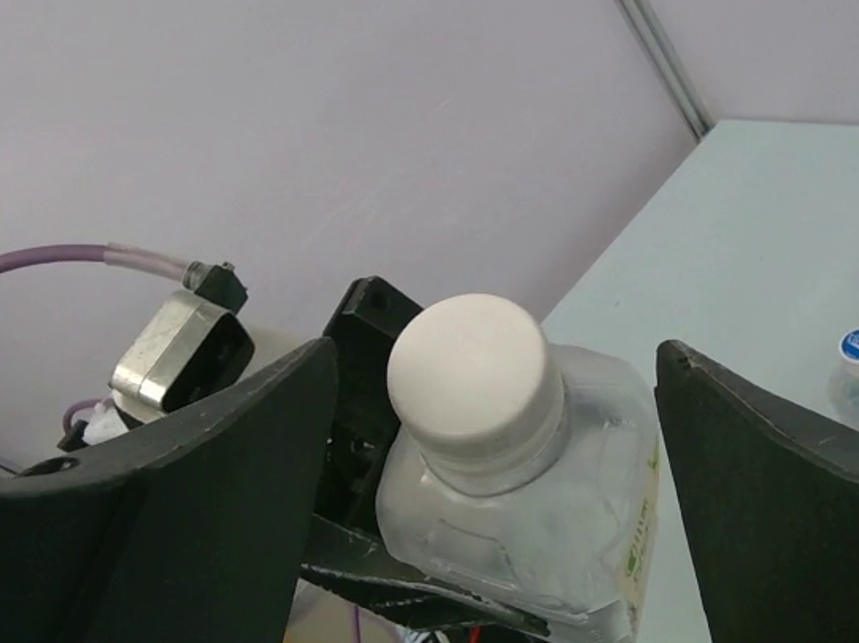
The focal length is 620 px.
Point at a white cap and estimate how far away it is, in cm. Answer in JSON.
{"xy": [472, 373], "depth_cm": 14.3}
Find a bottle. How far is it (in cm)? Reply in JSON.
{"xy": [518, 492], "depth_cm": 16.1}
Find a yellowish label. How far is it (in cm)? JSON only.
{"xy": [635, 572], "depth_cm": 18.4}
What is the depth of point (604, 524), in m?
0.166
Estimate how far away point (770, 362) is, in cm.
66.2
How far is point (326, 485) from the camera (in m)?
0.261
